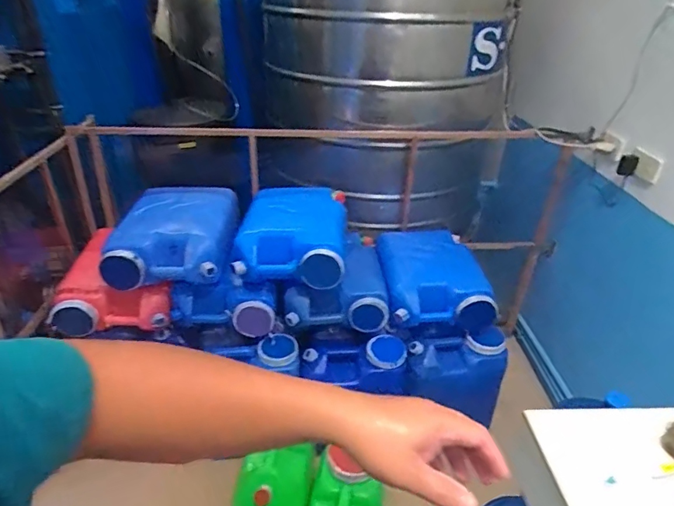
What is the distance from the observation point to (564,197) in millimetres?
1649

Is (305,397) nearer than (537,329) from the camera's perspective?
Yes

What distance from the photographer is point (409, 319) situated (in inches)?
56.26

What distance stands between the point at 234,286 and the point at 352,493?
65.0cm

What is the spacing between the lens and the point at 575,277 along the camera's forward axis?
1776 mm

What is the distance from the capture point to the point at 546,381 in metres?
1.981

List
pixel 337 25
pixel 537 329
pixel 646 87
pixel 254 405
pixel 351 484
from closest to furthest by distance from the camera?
pixel 254 405 → pixel 351 484 → pixel 646 87 → pixel 337 25 → pixel 537 329

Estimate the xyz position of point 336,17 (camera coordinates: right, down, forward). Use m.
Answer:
(-0.001, -0.784, 1.530)

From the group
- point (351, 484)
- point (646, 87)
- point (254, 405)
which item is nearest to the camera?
point (254, 405)

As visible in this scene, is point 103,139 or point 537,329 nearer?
point 103,139

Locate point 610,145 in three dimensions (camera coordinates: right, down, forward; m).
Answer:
(0.846, -0.333, 1.418)

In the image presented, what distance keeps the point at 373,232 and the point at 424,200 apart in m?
0.249

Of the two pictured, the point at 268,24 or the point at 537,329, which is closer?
the point at 268,24

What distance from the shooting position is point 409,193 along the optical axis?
1744 millimetres

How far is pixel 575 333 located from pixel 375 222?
934 mm

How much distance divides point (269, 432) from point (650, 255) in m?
1.639

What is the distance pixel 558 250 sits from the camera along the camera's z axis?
5.782 feet

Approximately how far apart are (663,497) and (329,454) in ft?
2.264

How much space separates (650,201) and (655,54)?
1.429 feet

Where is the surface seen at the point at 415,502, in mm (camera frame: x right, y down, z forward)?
(237, 753, 1383)

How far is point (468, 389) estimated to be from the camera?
58.03 inches

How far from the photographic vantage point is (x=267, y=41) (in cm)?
176.3

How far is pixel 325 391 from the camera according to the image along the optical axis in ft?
1.290
